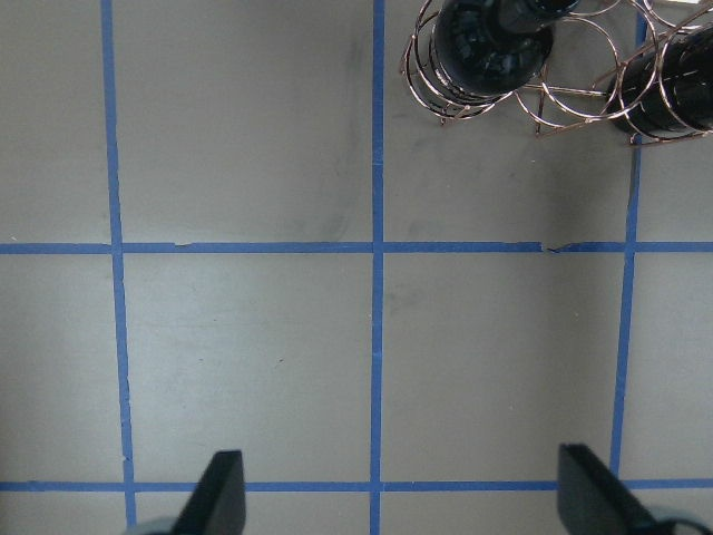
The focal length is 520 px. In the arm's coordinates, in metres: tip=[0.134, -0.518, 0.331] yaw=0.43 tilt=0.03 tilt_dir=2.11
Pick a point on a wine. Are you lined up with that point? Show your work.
Wine: at (491, 44)
Spot straight below the gripper: (374, 305)
Offset right in the image ≈ 0.064 m
Offset up in the image ≈ 0.173 m
Image right, in the arm's axes = (cos(yaw), sin(yaw)) = (cos(0.43), sin(0.43)) = (0.909, 0.417)
Image up, in the arm's axes = (-sin(yaw), cos(yaw)) = (-0.417, 0.909)
Move = offset right × image right + offset up × image up = 0.064 × (0.909, 0.417) + 0.173 × (-0.417, 0.909) = (-0.014, 0.184) m
Goal = tip + move = (0.134, -0.518) + (-0.014, 0.184) = (0.120, -0.334) m
Length of the move = √((-0.014)² + 0.184²) = 0.185 m
Lined up (within 0.02 m)? 0.185 ≥ 0.02, so no
